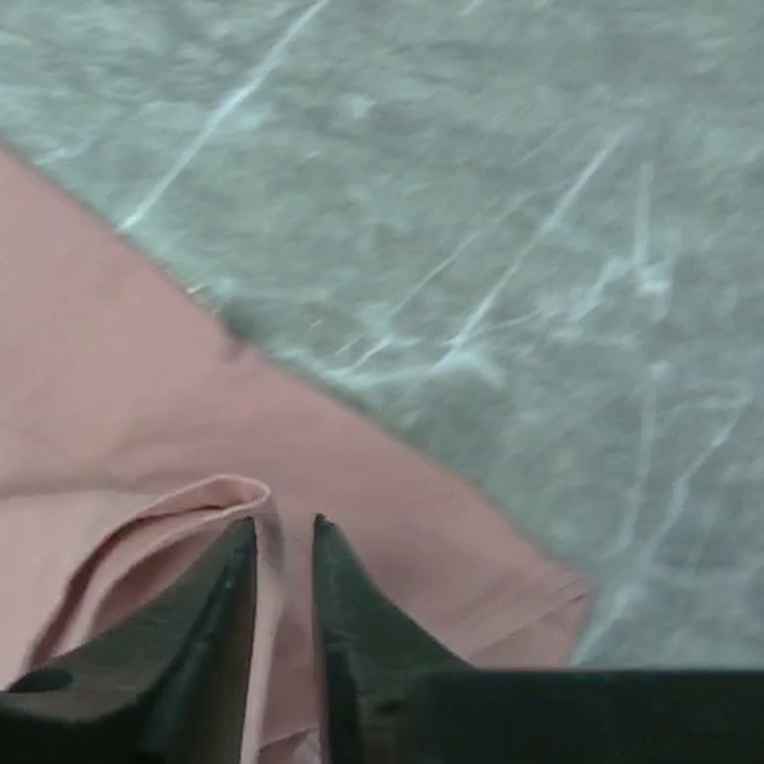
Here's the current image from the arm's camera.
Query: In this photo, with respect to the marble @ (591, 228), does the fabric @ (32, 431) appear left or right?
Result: left
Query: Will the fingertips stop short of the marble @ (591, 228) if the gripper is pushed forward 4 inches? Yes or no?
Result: Yes.
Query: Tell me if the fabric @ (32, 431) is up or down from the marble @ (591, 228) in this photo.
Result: down
